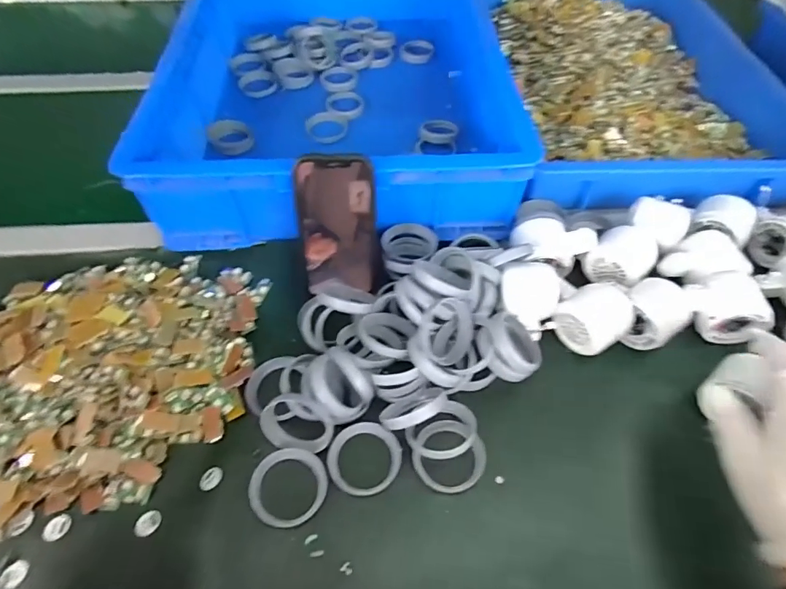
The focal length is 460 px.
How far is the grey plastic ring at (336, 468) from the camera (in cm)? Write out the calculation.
Edge pixels: (326, 459), (402, 459)
Physical size parallel to the image plane ≈ 6.4 cm
Size in pixels = 402 − 326 = 76 px
Depth = focal length × physical size ÷ size in pixels = 460 × 6.4 ÷ 76 = 38.7 cm
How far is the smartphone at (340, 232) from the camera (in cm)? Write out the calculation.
Edge pixels: (347, 154), (354, 288)
Physical size parallel to the image plane ≈ 13.2 cm
Size in pixels = √((354 − 347)² + (288 − 154)²) = 134 px
Depth = focal length × physical size ÷ size in pixels = 460 × 13.2 ÷ 134 = 45.3 cm
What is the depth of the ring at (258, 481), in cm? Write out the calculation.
Edge pixels: (247, 488), (328, 488)
Physical size parallel to the image plane ≈ 6.5 cm
Size in pixels = 328 − 247 = 81 px
Depth = focal length × physical size ÷ size in pixels = 460 × 6.5 ÷ 81 = 36.9 cm
